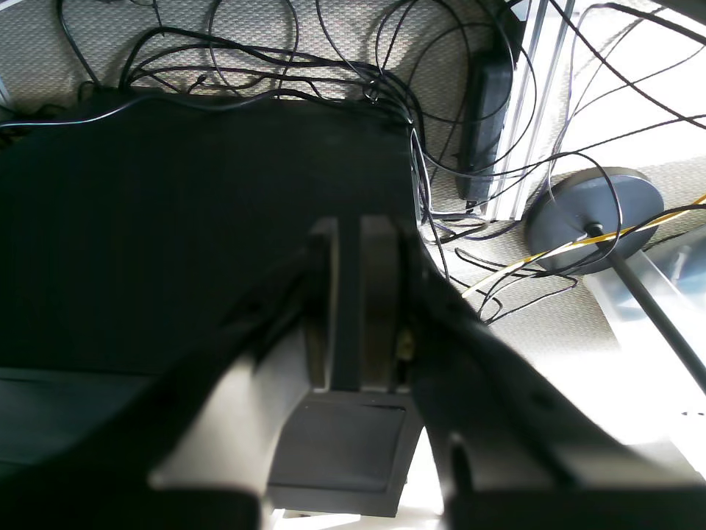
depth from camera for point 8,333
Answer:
26.0 centimetres.
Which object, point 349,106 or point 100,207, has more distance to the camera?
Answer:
Point 349,106.
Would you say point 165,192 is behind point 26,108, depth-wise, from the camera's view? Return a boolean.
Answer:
False
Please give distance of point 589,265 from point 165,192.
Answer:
69.7 centimetres.
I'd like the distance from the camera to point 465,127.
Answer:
58.0 centimetres.
